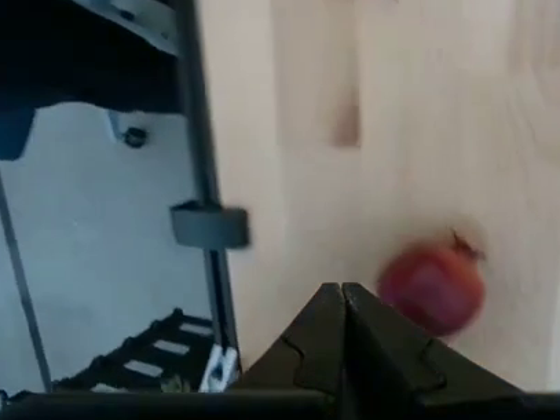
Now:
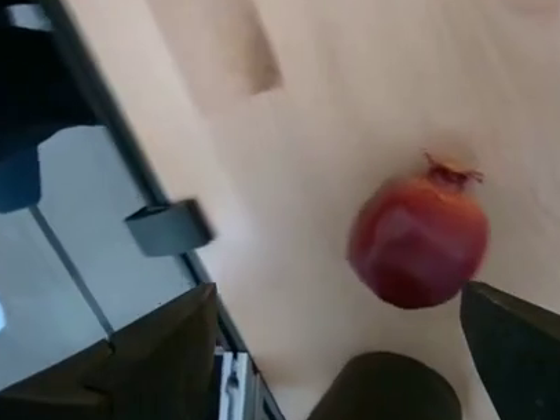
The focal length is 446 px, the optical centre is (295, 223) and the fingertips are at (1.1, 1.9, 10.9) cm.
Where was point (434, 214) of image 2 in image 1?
[454, 275]
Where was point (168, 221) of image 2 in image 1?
[215, 220]
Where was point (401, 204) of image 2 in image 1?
[433, 263]
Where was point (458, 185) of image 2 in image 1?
[471, 259]
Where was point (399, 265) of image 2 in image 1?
[420, 305]
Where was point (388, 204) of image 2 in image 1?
[424, 260]
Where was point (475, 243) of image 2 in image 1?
[472, 303]
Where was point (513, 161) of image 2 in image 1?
[511, 254]
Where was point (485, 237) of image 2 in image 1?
[480, 302]
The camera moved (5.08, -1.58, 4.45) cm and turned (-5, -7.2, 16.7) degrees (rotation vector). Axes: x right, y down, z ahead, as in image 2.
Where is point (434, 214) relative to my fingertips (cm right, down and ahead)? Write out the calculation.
In image 1: (454, 275)
Lens distortion: small
Corrected for the turn = (454, 275) rotated by (5, 7.2, -16.7) degrees = (523, 179)
Parallax in x = 523 - 434 = 89 px
Pixels from centre = 523 - 295 = 228 px
Depth = (focal length * move right - pixels from centre * move ahead) / parallax = (446 * 5.08 - 228 * 4.45) / 89 = (2265.68 - 1014.6) / 89 = 1251.08 / 89 = 14.1 cm
Right of the camera = (x - centre x) * depth / focal length = (434 - 295) * 14.1 / 446 = 4.4 cm
Down from the camera = (y - centre y) * depth / focal length = (214 - 223) * 14.1 / 446 = -0.3 cm
Offset = (right, down, depth) - fingertips = (4.4, -0.3, 14.1) - (1.1, 1.9, 10.9) = (3.3, -2.2, 3.2) cm
Between the fingers? no
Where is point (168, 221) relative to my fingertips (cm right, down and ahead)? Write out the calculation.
In image 1: (215, 220)
Lens distortion: small
Corrected for the turn = (215, 220) rotated by (5, 7.2, -16.7) degrees = (268, 197)
Parallax in x = 268 - 168 = 100 px
Pixels from centre = 268 - 295 = -27 px
Depth = (focal length * move right - pixels from centre * move ahead) / parallax = (446 * 5.08 - (-27) * 4.45) / 100 = (2265.68 - (-120.15)) / 100 = 2385.83 / 100 = 23.9 cm
Right of the camera = (x - centre x) * depth / focal length = (168 - 295) * 23.9 / 446 = -6.8 cm
Down from the camera = (y - centre y) * depth / focal length = (221 - 223) * 23.9 / 446 = -0.1 cm
Offset = (right, down, depth) - fingertips = (-6.8, -0.1, 23.9) - (1.1, 1.9, 10.9) = (-7.9, -2.0, 13.0) cm
Between the fingers? no
